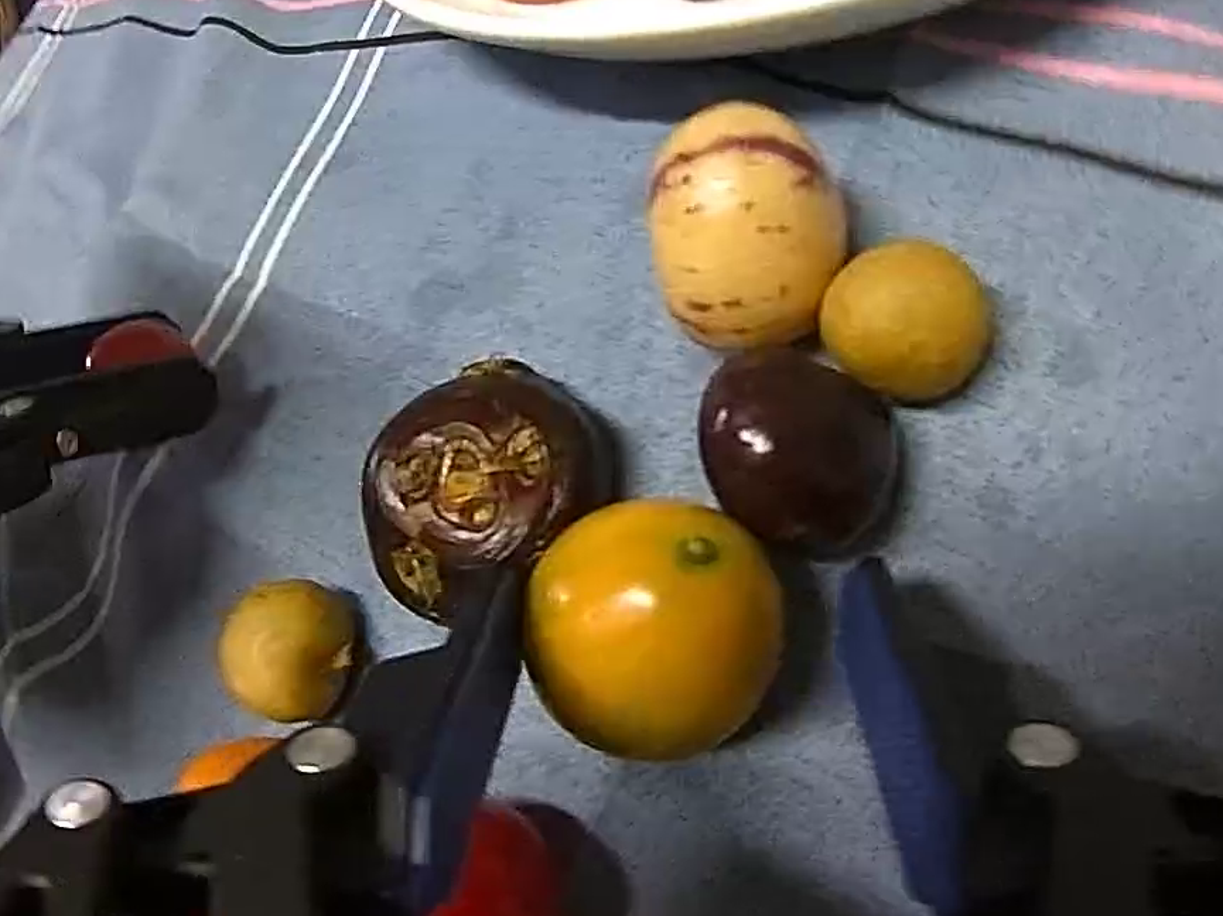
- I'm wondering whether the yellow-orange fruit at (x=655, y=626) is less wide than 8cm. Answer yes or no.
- Yes
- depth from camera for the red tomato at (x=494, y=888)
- 11.0cm
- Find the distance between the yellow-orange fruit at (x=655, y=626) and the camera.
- 10.5cm
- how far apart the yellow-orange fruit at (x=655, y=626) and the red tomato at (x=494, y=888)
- 5.2cm
